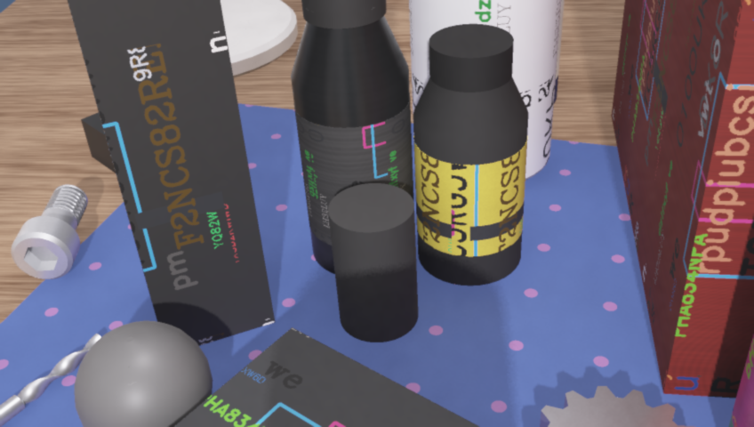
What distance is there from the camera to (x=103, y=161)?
1.392 ft

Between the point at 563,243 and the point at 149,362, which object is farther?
the point at 563,243

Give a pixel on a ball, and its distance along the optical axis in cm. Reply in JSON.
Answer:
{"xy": [141, 377], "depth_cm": 24.8}

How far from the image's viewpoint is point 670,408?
0.260 metres

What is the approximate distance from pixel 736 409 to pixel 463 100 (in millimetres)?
132

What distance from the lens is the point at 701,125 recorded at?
240mm

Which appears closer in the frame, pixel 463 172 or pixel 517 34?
pixel 463 172

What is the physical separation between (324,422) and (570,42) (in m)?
0.352

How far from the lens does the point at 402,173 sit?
12.66 inches

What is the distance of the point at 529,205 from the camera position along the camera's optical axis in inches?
14.79

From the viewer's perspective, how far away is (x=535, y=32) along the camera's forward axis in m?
0.345

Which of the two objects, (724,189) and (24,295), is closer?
(724,189)

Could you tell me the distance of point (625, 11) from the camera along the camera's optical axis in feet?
1.306

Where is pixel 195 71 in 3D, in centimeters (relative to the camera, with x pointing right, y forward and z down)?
(-5.6, 25.5, -4.4)

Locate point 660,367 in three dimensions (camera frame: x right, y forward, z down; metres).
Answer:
(0.098, 0.287, 0.053)

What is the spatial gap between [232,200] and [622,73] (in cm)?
21.3

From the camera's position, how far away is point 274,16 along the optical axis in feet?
1.790

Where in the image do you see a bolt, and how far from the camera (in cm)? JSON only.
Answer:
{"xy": [52, 236], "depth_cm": 33.8}

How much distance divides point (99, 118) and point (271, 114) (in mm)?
92
